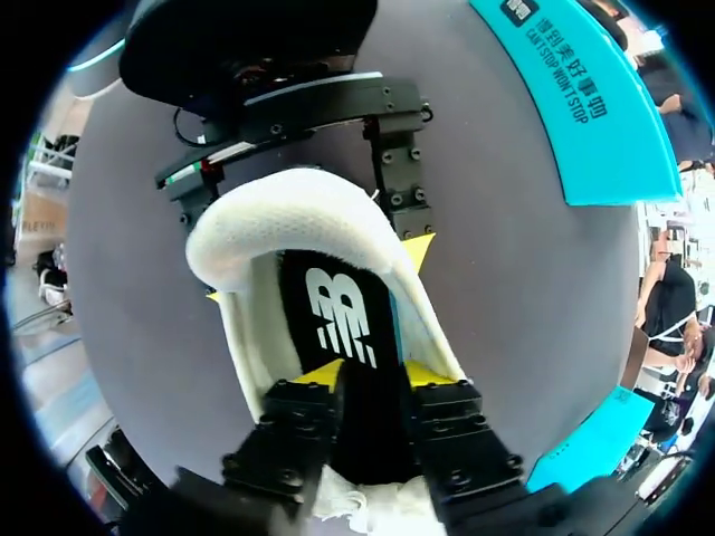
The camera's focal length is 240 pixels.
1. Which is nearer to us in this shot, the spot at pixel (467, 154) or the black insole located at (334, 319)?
The black insole located at (334, 319).
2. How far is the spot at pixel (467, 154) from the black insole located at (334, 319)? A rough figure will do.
Around 16 cm.
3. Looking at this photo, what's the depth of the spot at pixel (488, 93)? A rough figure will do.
Around 16 cm.
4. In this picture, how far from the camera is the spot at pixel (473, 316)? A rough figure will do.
Around 17 cm.
